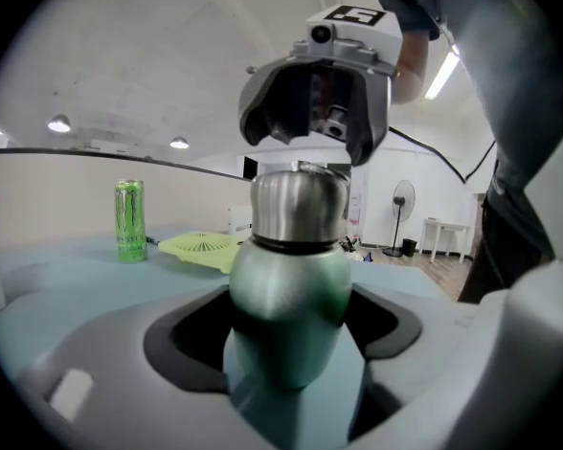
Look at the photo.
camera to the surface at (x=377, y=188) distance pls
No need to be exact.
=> About 2.6 m.
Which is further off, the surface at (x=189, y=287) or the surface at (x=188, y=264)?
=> It would be the surface at (x=188, y=264).
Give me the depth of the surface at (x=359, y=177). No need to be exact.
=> The surface at (x=359, y=177) sits about 2.8 m away.
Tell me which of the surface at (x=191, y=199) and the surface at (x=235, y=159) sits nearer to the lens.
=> I'd say the surface at (x=191, y=199).
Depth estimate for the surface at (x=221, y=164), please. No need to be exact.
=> 4.3 m.
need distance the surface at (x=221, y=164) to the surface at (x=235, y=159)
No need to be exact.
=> ~0.5 m
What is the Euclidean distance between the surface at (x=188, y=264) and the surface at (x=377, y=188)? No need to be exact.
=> Close to 3.3 m.
